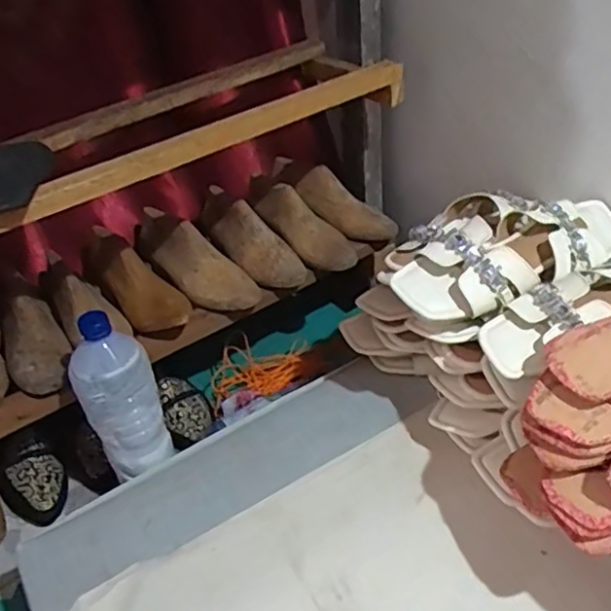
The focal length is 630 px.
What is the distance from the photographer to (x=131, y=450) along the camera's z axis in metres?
0.75

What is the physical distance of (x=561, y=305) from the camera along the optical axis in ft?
1.87

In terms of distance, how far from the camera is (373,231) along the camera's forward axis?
3.292 ft

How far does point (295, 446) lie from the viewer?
724mm

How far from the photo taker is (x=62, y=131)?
800 millimetres

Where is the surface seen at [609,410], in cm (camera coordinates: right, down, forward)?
(23.4, 8.0, 48.8)

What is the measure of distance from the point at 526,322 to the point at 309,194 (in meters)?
0.48

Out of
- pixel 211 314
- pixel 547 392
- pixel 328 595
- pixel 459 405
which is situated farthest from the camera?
pixel 211 314

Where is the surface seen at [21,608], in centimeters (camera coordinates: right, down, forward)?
(-34.7, 37.1, 77.5)

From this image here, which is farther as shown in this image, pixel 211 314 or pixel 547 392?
pixel 211 314

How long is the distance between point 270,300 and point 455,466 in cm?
33.6

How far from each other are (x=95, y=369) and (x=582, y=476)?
1.593ft

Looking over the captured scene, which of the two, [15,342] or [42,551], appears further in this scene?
[15,342]

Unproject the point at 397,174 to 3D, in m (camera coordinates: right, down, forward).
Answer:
(0.150, -0.213, 1.031)

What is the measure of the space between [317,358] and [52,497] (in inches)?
16.87

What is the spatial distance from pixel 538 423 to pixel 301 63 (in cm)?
67.1

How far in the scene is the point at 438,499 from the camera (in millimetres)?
656

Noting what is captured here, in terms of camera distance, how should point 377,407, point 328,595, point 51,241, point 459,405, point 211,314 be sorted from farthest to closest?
point 51,241 > point 211,314 > point 377,407 > point 459,405 > point 328,595

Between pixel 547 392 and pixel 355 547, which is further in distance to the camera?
pixel 355 547

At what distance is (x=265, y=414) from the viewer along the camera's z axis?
0.78 metres

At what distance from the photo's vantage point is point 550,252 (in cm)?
66.7

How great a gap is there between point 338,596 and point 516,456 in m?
0.21

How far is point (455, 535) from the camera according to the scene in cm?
62.5
